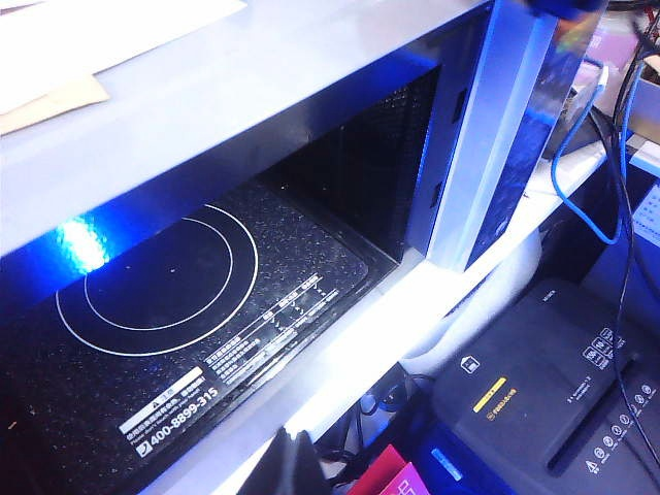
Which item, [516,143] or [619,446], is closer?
[516,143]

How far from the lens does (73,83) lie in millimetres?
165

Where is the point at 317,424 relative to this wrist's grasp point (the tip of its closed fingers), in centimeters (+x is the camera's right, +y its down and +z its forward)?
(-0.8, 10.2, 27.8)

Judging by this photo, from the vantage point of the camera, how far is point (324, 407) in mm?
382

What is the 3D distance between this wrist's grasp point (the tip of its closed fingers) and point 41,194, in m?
0.102

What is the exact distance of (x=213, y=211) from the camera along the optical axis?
1.411ft

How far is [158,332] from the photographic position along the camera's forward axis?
1.160 feet

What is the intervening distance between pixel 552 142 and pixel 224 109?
18.46 inches

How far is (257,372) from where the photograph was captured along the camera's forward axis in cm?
35.0

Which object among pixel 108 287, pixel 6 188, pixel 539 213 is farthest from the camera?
pixel 539 213

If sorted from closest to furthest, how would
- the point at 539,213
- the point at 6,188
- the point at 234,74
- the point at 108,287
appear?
1. the point at 6,188
2. the point at 234,74
3. the point at 108,287
4. the point at 539,213

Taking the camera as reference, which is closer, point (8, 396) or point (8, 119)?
point (8, 119)

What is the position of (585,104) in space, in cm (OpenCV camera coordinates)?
(26.8, -15.6, 51.1)

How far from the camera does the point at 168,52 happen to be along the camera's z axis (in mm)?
183

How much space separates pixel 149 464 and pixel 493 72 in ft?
1.060

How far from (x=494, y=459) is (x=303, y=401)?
0.273 meters

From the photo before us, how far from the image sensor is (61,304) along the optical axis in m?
0.363

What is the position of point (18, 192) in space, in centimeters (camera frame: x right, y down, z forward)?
(-9.2, -1.6, 13.5)

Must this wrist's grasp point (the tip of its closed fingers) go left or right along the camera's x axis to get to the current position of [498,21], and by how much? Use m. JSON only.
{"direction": "right", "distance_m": 0.097}

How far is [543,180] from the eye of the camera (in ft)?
1.821

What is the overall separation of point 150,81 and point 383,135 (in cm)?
18.9

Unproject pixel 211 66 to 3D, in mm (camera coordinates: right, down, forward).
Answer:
(-48, -69, 179)

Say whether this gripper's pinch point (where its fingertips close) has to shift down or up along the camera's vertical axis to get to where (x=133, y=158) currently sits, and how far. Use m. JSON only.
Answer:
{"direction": "up", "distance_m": 0.066}

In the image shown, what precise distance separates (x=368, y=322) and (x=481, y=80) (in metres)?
0.224

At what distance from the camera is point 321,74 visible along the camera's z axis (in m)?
0.184

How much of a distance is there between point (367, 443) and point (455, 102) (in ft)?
1.619

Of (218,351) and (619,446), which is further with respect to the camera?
(619,446)
